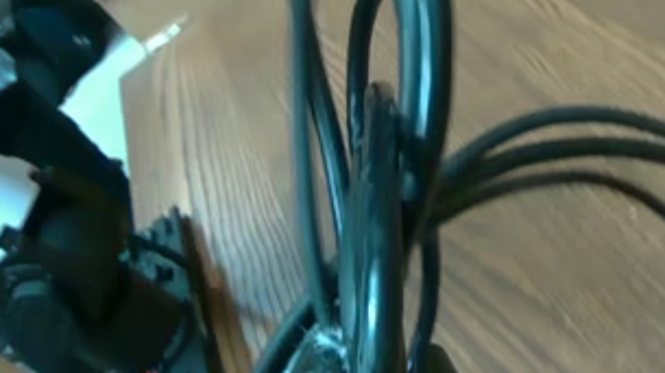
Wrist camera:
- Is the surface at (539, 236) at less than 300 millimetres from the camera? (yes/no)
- No.
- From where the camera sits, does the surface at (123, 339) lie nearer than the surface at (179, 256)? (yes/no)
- Yes.
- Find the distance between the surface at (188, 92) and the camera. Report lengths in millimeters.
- The camera sees the surface at (188, 92) at a depth of 840 millimetres.
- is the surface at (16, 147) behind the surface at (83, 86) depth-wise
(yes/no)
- No.
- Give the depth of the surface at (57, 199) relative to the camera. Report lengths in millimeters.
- Relative to the camera, the surface at (57, 199) sits at a depth of 446 millimetres.
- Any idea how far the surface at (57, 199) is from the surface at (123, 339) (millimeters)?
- The surface at (57, 199) and the surface at (123, 339) are 99 millimetres apart.
